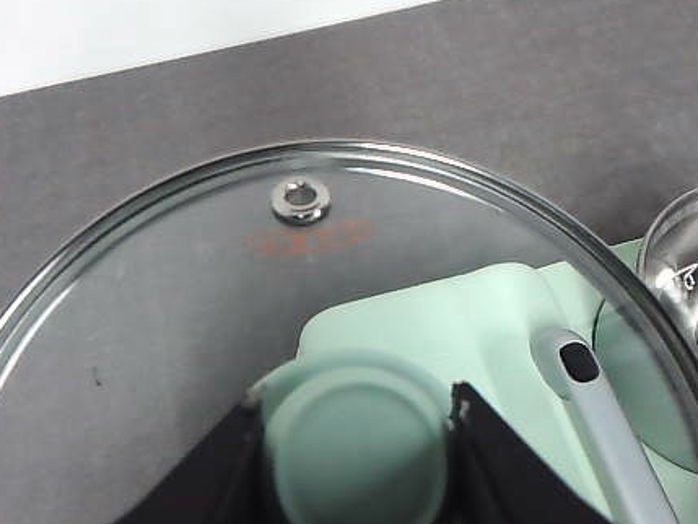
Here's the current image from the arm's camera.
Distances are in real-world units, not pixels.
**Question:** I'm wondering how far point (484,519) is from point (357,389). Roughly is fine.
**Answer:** Approximately 1 inch.

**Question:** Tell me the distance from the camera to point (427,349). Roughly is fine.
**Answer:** Approximately 16 inches.

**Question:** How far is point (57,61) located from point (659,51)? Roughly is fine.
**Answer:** Approximately 21 inches.

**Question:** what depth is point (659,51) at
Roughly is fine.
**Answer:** Approximately 26 inches.

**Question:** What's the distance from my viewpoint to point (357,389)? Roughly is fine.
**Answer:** Approximately 4 inches.

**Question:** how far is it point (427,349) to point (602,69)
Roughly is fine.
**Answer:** Approximately 15 inches.

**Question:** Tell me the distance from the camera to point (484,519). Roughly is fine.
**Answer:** Approximately 4 inches.

